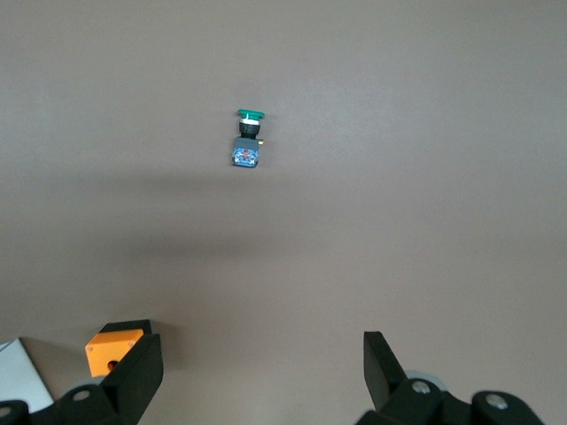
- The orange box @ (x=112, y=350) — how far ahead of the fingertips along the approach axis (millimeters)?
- 310 millimeters.
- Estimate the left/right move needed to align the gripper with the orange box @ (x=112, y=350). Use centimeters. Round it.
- Left by 24 centimeters.
